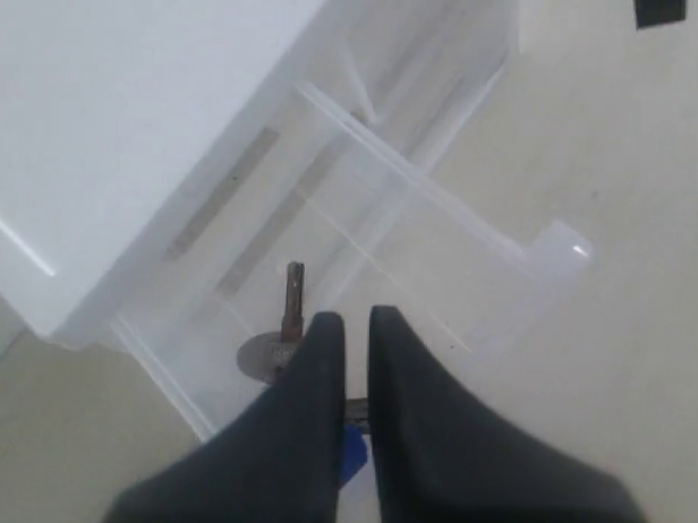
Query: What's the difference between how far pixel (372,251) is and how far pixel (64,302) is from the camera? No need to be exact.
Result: It's 22 centimetres farther away.
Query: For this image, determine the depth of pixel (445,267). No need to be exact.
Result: Its depth is about 44 centimetres.
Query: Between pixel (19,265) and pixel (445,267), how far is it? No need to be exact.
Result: I get 29 centimetres.
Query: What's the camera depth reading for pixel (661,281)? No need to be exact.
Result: Around 39 centimetres.
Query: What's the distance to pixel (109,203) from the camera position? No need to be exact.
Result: 25 centimetres.
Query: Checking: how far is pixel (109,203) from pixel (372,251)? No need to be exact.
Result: They're about 24 centimetres apart.
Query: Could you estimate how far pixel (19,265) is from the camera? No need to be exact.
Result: About 25 centimetres from the camera.
